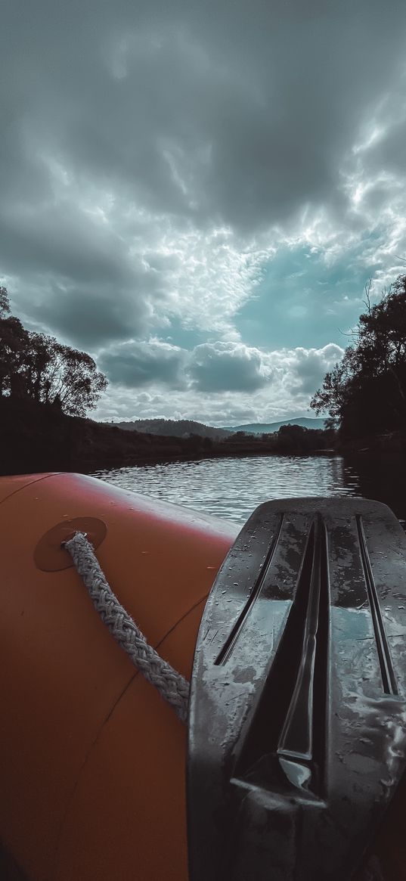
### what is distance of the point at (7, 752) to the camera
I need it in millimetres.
roughly 317 millimeters

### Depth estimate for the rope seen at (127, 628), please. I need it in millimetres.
roughly 321 millimeters

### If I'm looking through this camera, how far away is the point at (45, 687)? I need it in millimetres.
roughly 320 millimeters

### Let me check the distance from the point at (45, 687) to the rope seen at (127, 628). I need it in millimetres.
roughly 71 millimeters

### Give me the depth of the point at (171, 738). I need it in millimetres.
roughly 292 millimeters

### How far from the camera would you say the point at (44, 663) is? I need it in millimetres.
roughly 325 millimeters

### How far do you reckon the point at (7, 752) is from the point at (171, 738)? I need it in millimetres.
roughly 122 millimeters

